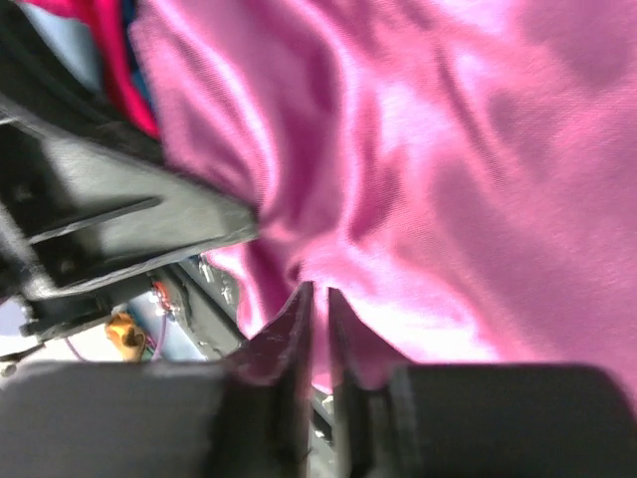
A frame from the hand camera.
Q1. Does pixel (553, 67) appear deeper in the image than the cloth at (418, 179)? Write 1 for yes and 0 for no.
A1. 0

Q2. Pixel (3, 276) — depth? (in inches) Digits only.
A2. 5.3

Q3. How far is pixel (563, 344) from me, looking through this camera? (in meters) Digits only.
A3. 0.124

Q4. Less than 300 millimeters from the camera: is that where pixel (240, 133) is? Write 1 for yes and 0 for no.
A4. 1

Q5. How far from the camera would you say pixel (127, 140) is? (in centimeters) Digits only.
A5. 14.6

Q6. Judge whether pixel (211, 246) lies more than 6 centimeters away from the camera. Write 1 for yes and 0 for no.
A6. 1

